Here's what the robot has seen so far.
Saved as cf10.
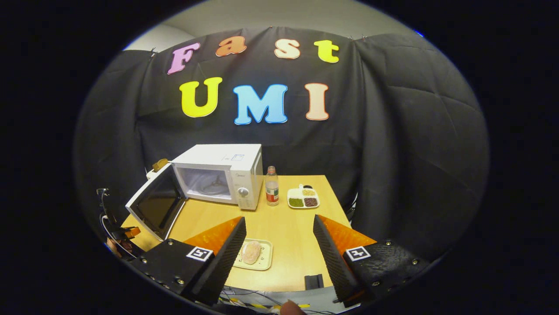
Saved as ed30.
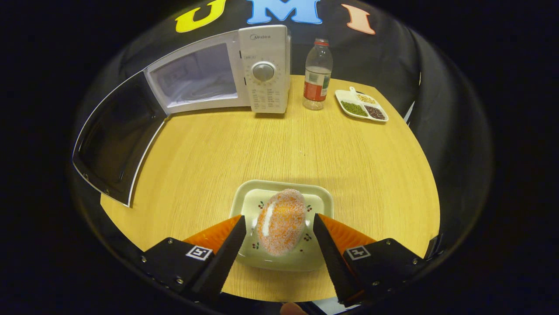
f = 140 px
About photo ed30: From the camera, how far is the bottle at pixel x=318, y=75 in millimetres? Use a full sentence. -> Measured from the camera, the bottle at pixel x=318, y=75 is 239 mm away.
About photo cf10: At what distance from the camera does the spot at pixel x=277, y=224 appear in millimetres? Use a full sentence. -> Along the camera's viewing axis, the spot at pixel x=277, y=224 is 516 mm out.
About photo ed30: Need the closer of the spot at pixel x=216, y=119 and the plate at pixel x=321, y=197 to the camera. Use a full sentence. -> Looking at the spot at pixel x=216, y=119 and the plate at pixel x=321, y=197, what sits nearer the lens is the plate at pixel x=321, y=197.
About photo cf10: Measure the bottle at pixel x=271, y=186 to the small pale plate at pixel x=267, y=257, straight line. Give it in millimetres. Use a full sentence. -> The straight-line distance between the bottle at pixel x=271, y=186 and the small pale plate at pixel x=267, y=257 is 327 mm.
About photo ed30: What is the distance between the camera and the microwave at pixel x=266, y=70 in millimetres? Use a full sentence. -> The camera sees the microwave at pixel x=266, y=70 at a depth of 201 mm.
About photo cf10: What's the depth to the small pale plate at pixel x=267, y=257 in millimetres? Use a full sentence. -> Seen from the camera, the small pale plate at pixel x=267, y=257 lies at a depth of 358 mm.
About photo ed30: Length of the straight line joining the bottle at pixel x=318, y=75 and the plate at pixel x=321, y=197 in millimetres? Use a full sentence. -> The actual distance between the bottle at pixel x=318, y=75 and the plate at pixel x=321, y=197 is close to 277 mm.
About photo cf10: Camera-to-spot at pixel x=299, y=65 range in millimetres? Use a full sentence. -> The estimated depth of the spot at pixel x=299, y=65 from the camera is 677 mm.
